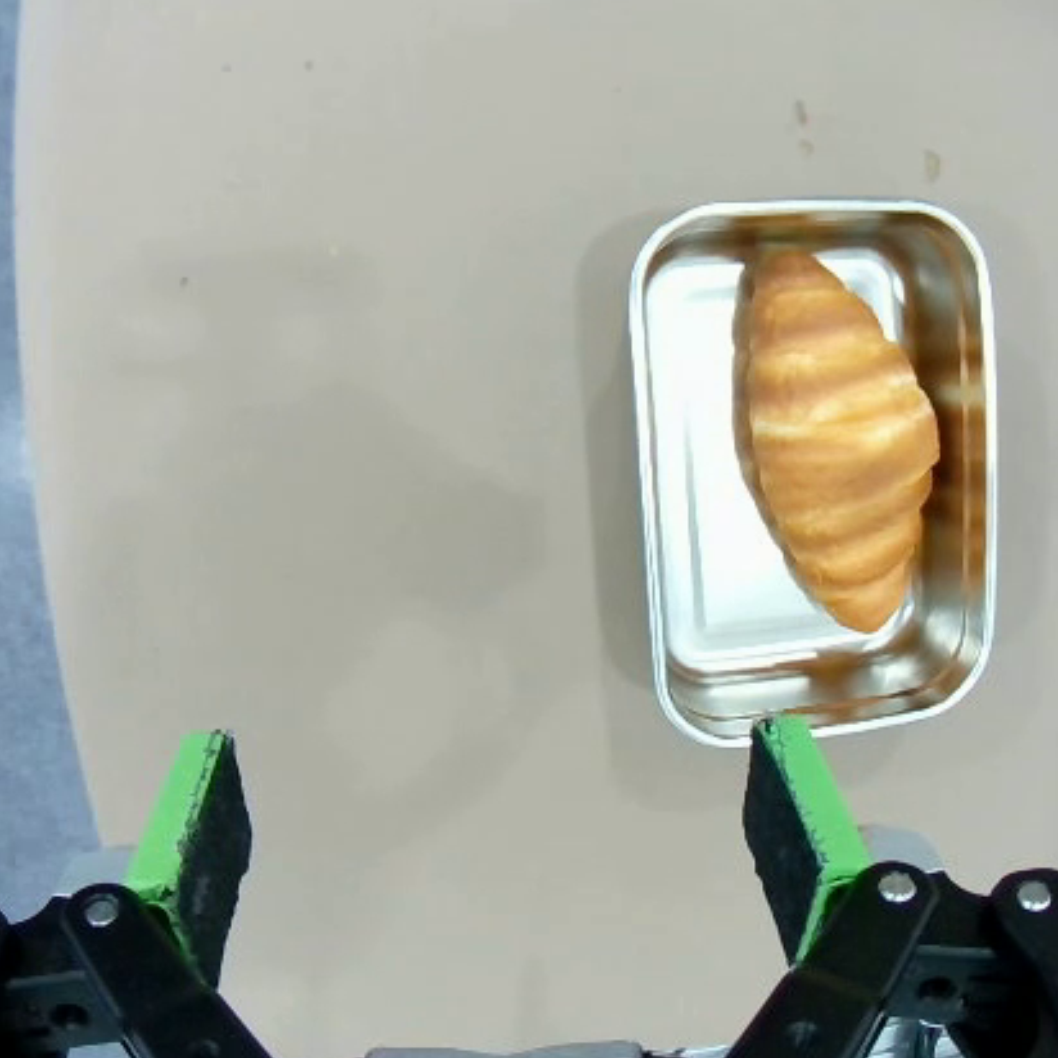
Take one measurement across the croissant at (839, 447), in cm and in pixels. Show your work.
True size ~ 13.6 cm
Edge pixels: (748, 264), (908, 584)
Size in the image = sqrt((908 - 748)**2 + (584 - 264)**2) = 358 px
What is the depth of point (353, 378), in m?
0.348
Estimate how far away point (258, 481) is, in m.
0.355
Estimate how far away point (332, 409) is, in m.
0.350
